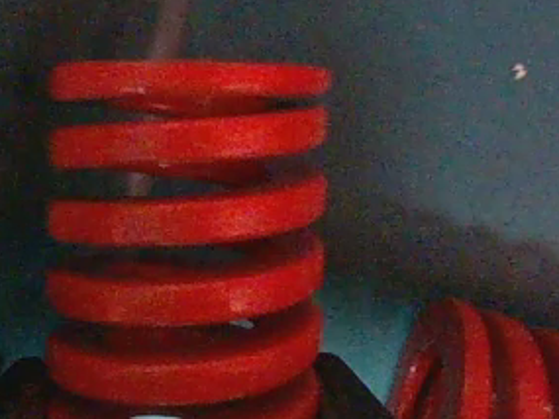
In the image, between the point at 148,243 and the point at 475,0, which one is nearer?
the point at 148,243

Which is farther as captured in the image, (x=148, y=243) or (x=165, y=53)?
(x=165, y=53)

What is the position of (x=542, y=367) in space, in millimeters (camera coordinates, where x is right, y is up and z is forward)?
(31, -19, 98)

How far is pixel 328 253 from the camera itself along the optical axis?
0.393ft

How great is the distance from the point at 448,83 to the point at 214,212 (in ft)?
0.175

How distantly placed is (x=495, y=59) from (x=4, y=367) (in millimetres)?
81

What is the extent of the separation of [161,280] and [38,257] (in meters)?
0.027

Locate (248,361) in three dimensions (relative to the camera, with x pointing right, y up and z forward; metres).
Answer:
(-0.003, -0.015, 0.078)

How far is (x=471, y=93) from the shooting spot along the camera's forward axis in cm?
11.6

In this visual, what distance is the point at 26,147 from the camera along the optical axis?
0.275 ft

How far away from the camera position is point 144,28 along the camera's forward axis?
4.33 inches

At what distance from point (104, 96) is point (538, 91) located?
0.226ft

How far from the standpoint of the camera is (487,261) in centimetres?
12.0

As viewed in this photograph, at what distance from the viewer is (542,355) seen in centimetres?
10.1

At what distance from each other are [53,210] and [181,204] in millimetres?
14

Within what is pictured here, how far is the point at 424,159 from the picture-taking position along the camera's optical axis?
118 mm

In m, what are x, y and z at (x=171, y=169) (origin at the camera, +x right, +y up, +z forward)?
(-0.011, 0.004, 0.080)

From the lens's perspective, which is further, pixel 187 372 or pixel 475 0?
pixel 475 0

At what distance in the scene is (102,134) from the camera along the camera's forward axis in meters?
0.076

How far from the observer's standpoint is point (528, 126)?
117 millimetres

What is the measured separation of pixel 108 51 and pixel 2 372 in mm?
45
